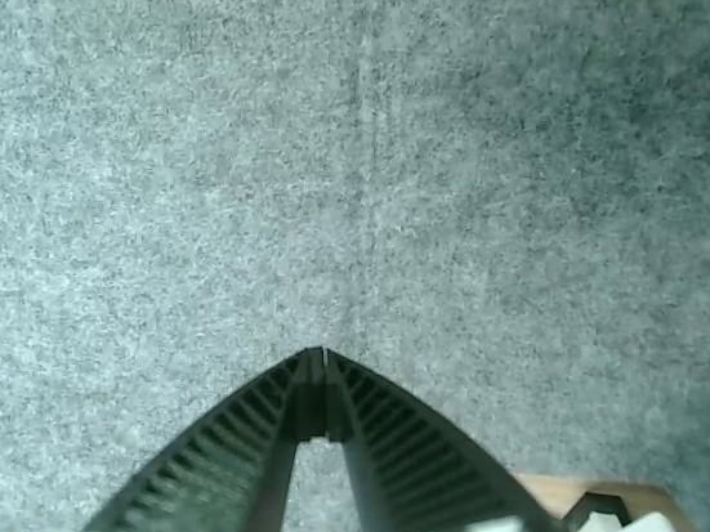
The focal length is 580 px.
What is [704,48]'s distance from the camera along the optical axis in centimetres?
16.9

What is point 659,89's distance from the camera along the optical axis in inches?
6.78

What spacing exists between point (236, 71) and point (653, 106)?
12.6 cm

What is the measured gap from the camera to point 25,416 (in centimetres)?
21.4

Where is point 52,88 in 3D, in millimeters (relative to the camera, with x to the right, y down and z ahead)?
(-98, -58, 189)

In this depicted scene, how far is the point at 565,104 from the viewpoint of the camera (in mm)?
175

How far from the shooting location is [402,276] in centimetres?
18.9

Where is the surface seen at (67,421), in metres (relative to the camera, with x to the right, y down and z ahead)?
(-0.104, 0.056, 0.212)

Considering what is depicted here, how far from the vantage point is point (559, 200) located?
180mm

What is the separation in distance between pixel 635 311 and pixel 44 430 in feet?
0.68

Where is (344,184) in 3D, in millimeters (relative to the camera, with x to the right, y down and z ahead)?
(-3, -26, 184)

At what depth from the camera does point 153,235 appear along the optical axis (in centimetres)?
19.4

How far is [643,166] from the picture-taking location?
0.18 m

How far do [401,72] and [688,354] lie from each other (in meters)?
0.12

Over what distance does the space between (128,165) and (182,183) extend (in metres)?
0.02

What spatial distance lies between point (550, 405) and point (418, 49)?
0.12 metres

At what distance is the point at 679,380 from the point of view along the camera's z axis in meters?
0.18

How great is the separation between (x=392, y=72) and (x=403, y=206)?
41 mm
